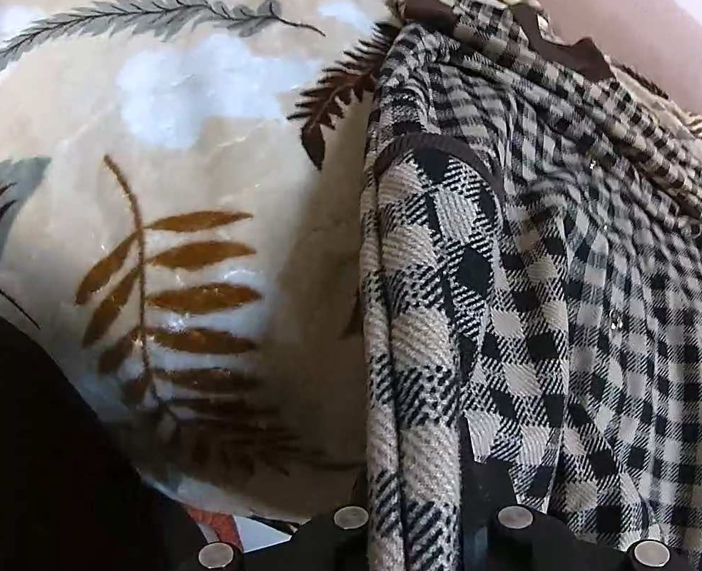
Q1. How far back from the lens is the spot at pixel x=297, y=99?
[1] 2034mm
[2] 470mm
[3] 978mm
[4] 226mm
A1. 4

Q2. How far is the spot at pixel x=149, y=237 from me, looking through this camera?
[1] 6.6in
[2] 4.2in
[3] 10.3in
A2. 1

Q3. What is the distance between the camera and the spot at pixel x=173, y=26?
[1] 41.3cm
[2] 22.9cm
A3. 2

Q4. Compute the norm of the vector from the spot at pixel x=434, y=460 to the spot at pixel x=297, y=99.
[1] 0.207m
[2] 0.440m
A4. 1

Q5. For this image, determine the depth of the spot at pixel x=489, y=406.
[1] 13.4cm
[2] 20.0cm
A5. 1

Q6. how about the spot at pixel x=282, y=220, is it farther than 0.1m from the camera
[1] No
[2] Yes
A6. 2

